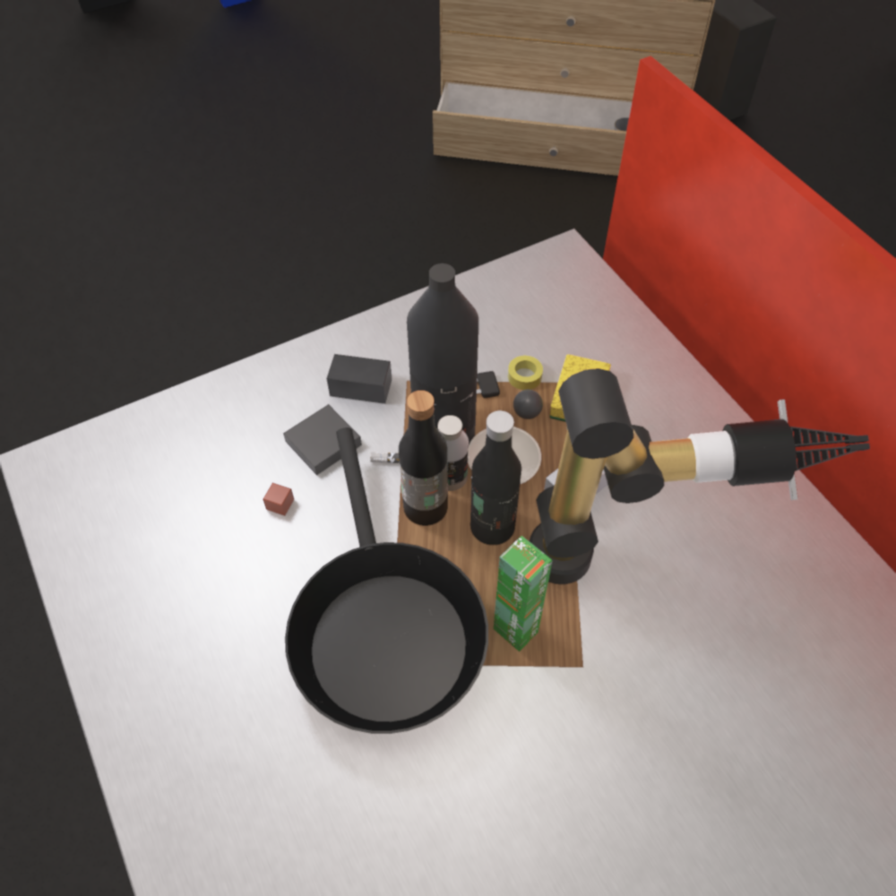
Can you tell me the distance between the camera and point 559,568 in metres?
1.10

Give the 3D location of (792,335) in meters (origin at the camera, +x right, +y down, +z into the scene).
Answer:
(0.488, -0.159, 1.256)

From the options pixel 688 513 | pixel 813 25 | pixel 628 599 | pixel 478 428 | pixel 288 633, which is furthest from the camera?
pixel 813 25

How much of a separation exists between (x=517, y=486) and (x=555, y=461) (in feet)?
0.60

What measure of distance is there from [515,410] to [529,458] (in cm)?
7.5

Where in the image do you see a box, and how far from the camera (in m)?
(318, 439), 1.230 m

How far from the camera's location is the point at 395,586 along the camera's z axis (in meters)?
1.12

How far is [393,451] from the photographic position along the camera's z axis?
4.088 feet

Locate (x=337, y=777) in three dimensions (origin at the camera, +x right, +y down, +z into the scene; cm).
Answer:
(-12.4, 36.9, 99.2)

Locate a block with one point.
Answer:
(359, 378)

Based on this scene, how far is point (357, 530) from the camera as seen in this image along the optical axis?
3.685ft

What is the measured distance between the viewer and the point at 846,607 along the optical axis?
110.7 cm

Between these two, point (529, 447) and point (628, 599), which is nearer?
point (628, 599)

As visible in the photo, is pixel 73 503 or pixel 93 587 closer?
pixel 93 587

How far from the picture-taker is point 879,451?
1195 mm

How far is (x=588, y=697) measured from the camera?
3.421ft

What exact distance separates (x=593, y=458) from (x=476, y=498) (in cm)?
22.2

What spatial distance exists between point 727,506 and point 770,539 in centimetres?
6.9

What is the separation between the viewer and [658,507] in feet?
3.91
